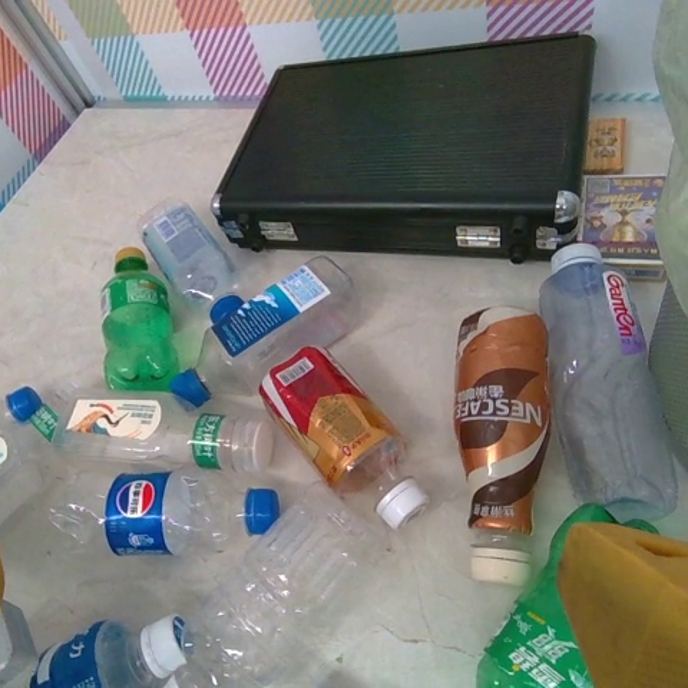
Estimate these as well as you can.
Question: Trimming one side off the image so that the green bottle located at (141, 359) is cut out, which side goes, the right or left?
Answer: left

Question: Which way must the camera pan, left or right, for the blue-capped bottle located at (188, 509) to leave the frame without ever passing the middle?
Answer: right

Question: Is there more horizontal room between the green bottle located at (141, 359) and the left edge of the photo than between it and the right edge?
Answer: no

